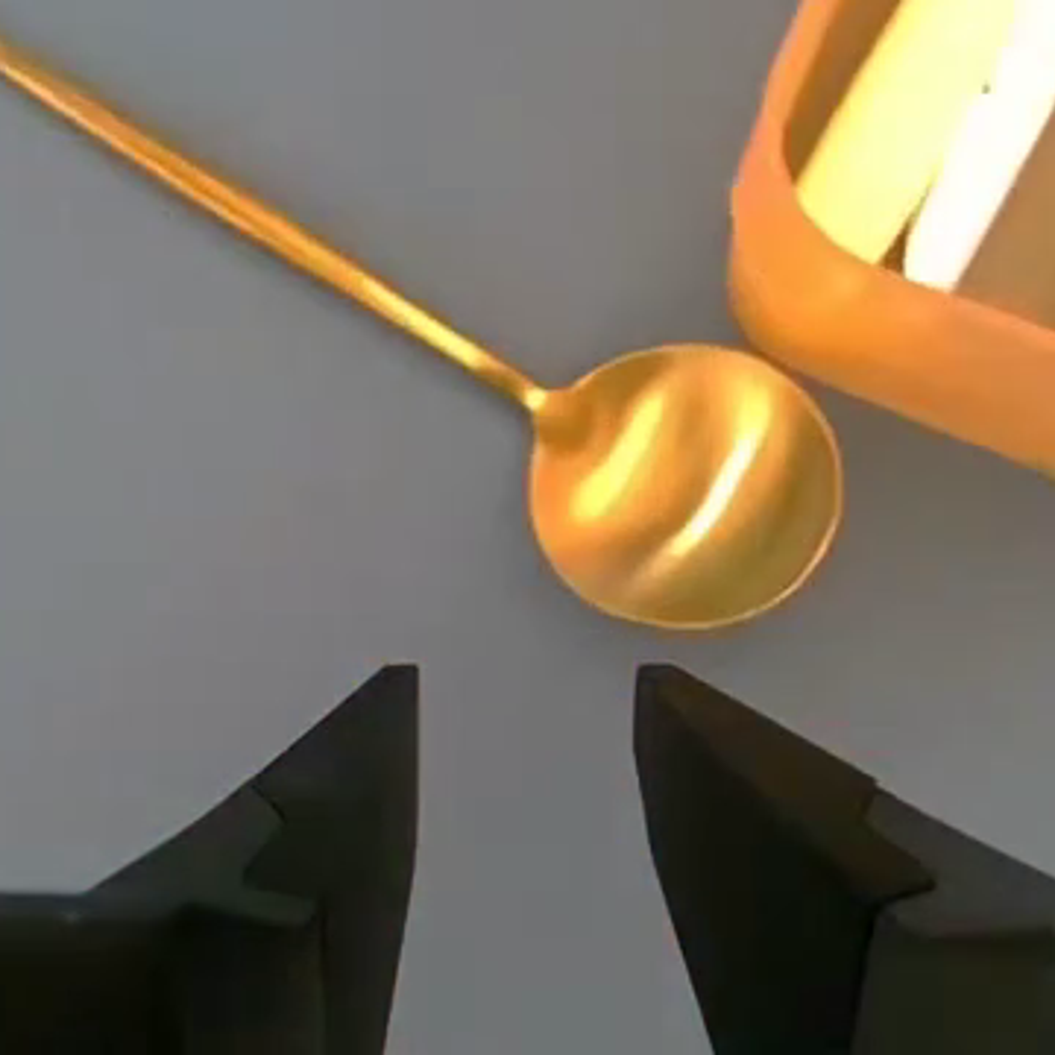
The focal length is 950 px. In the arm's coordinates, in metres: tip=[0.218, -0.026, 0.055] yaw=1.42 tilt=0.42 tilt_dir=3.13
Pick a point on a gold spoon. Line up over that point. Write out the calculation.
Gold spoon: pixel (681, 482)
Going straight down, the gripper lands at: (515, 660)
Gap right in the picture ≈ 0.030 m
Gap up in the picture ≈ 0.034 m
Picture right, in the arm's axes = (cos(yaw), sin(yaw)) = (cos(1.42), sin(1.42)) = (0.150, 0.989)
Picture up, in the arm's axes = (-sin(yaw), cos(yaw)) = (-0.989, 0.150)
Move = gap right × picture right + gap up × picture up = 0.030 × (0.150, 0.989) + 0.034 × (-0.989, 0.150) = (-0.029, 0.035) m
Goal = tip + move = (0.218, -0.026) + (-0.029, 0.035) = (0.189, 0.009) m
Distance to move = √((-0.029)² + 0.035²) = 0.045 m
Already lined up (within 0.02 m)? 0.045 ≥ 0.02, so no
